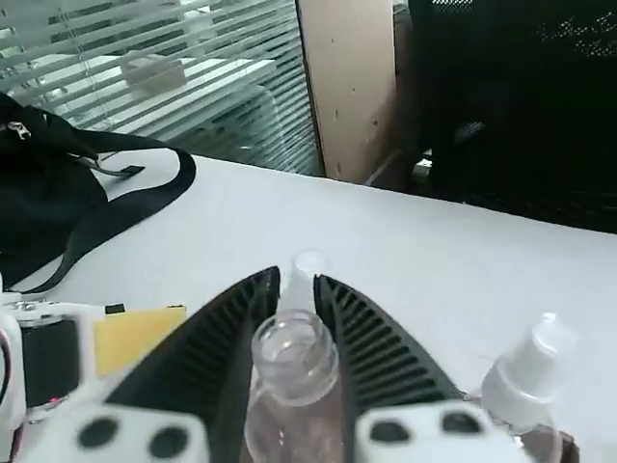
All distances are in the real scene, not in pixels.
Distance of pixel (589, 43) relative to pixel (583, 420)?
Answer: 343 mm
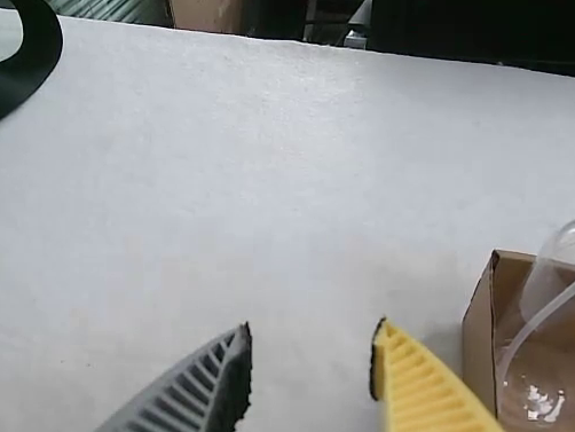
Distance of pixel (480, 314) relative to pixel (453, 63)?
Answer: 302 mm
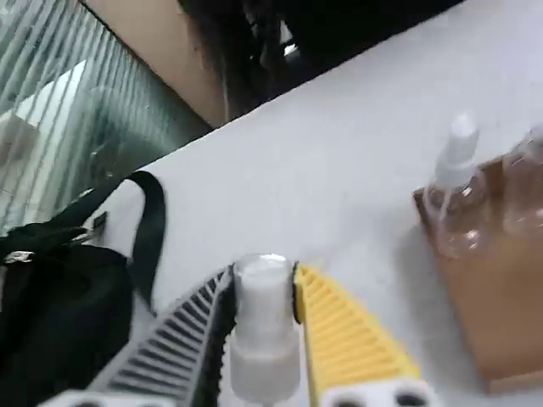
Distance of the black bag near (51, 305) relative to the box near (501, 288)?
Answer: 463 mm
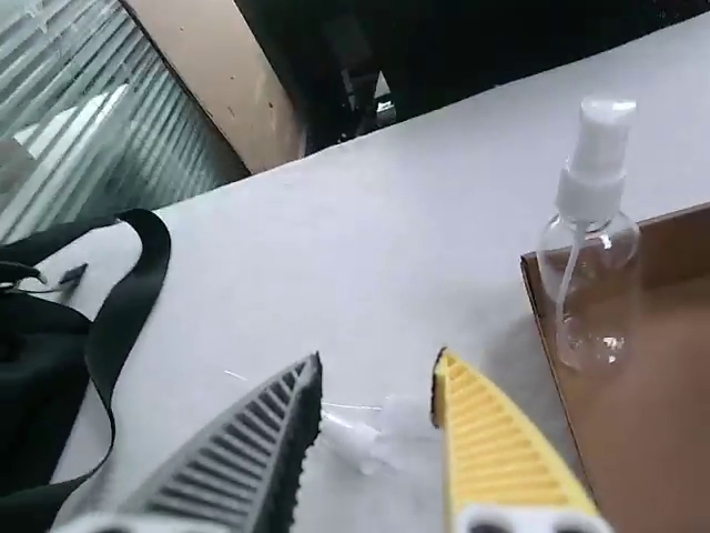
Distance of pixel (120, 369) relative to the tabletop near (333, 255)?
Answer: 195 mm
